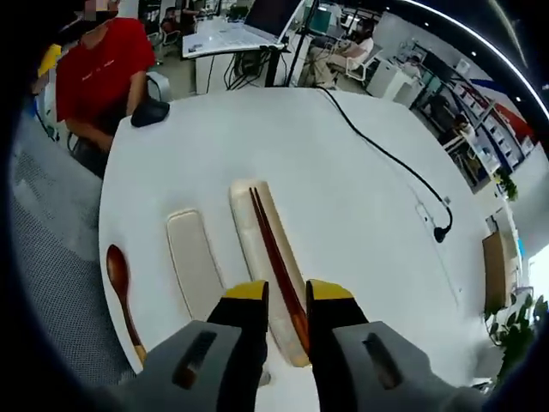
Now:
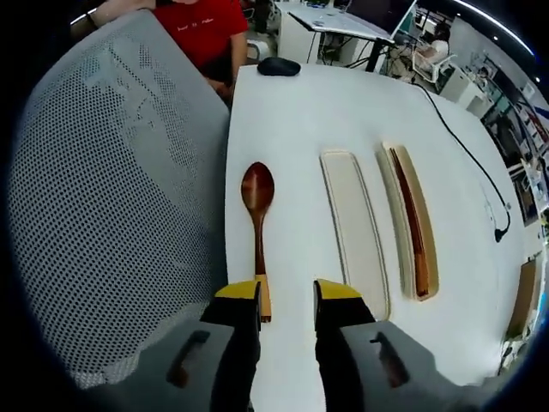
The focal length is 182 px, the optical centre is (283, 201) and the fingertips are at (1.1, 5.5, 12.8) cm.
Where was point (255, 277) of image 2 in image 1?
[135, 349]
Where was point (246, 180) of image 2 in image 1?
[107, 263]
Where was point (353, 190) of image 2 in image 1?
[201, 256]
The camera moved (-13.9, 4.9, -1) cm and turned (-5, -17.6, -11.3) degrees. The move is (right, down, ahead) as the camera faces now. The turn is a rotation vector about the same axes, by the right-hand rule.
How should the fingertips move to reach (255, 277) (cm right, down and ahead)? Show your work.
Same point in image 1: (135, 349)
Lens distortion: too large to triangulate
Depth by eye ≈ 18.5 cm
Right of the camera ≈ -3.1 cm
Down from the camera ≈ 8.4 cm
From the fingertips = (right, down, depth) − fingertips = (-3.1, 8.4, 18.5) − (1.1, 5.5, 12.8) = (-4.2, 2.9, 5.7) cm
If I closed now, would that point be between the fingertips? no
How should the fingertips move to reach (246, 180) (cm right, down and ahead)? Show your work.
Same point in image 1: (107, 263)
Lens distortion: too large to triangulate
Depth by eye ≈ 21.7 cm
Right of the camera = (x − centre x) × depth / focal length = (246 − 283) × 21.7 / 182 = -4.4 cm
Down from the camera = (y − centre y) × depth / focal length = (180 − 201) × 21.7 / 182 = -2.5 cm
From the fingertips = (right, down, depth) − fingertips = (-4.4, -2.5, 21.7) − (1.1, 5.5, 12.8) = (-5.5, -8.0, 8.9) cm
If I closed now, would that point be between the fingertips? no
